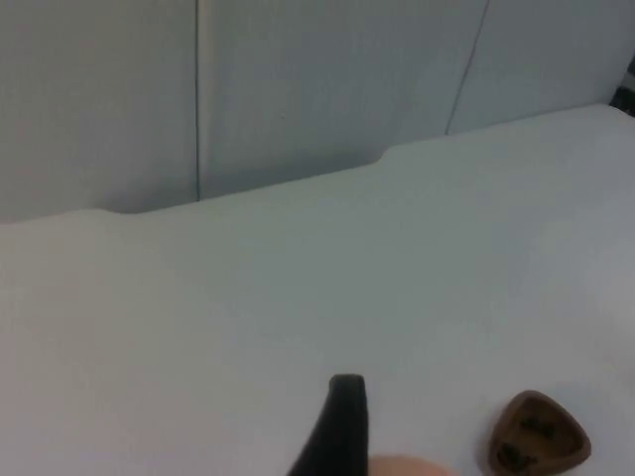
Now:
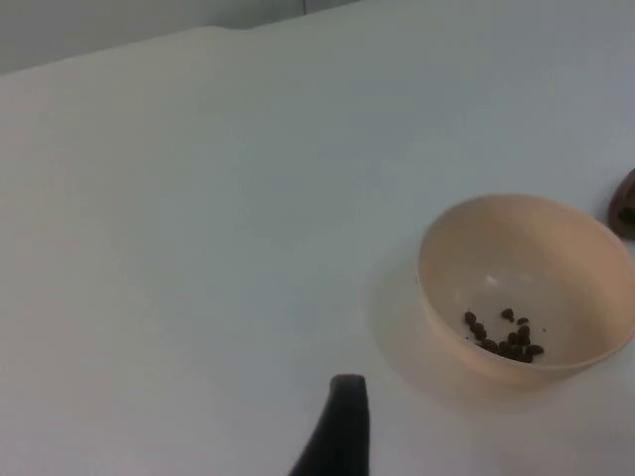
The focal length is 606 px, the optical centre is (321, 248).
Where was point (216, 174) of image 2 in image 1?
[83, 399]
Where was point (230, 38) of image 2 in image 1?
[115, 226]
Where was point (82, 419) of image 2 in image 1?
out of view
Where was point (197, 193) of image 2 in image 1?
[58, 426]
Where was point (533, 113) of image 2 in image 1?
[415, 327]
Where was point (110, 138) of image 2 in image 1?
out of view
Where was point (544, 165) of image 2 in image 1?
[426, 388]
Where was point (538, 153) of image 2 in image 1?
[420, 374]
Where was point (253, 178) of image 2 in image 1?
[124, 405]
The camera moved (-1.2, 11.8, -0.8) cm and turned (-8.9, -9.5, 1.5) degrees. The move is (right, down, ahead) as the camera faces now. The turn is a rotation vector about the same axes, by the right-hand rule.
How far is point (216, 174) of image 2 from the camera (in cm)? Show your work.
Same point in image 1: (83, 399)
Lens distortion: small
Corrected for the turn = (83, 399) rotated by (8.9, 9.5, -1.5) degrees = (200, 301)
Disparity in y = 301 - 174 = 127 px
Pixels from centre = 301 - 248 = 53 px
Depth = (focal length * move down - pixels from centre * move ahead) / disparity = (606 * 11.8 - 53 * (-0.8)) / 127 = (7150.8 - (-42.4)) / 127 = 7193.2 / 127 = 56.6 cm
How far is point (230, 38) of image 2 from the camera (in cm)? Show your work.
Same point in image 1: (115, 226)
Lens distortion: small
Corrected for the turn = (115, 226) rotated by (8.9, 9.5, -1.5) degrees = (218, 137)
Disparity in y = 137 - 38 = 99 px
Pixels from centre = 137 - 248 = -111 px
Depth = (focal length * move down - pixels from centre * move ahead) / disparity = (606 * 11.8 - (-111) * (-0.8)) / 99 = (7150.8 - 88.8) / 99 = 7062 / 99 = 71.3 cm
